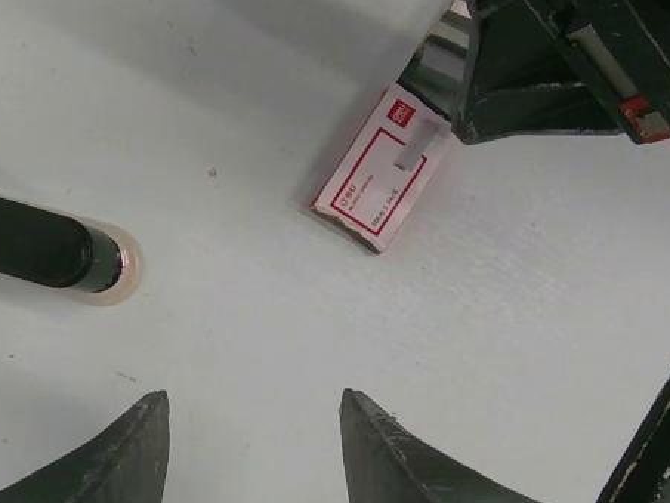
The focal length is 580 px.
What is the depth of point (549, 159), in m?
0.273
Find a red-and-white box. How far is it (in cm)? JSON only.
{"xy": [401, 144], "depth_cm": 25.9}
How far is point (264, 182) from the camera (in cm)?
27.1
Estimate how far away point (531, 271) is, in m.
0.277
